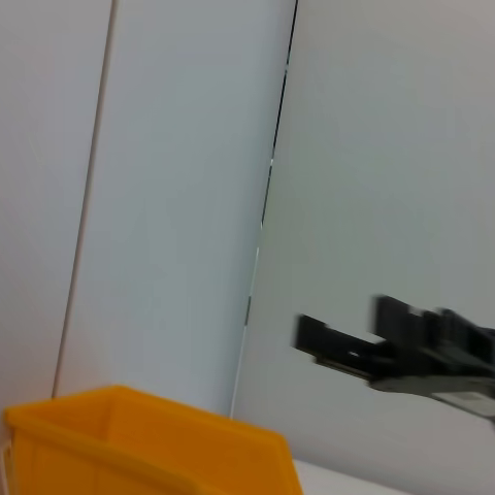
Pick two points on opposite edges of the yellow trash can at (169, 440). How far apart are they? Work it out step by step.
Real size ≈ 21.8 cm
Edges: (12, 440), (284, 440)
Size in pixels = 284 - 12 = 272 px
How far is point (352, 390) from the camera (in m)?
0.852
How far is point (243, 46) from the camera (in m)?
0.752
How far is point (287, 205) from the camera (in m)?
0.893
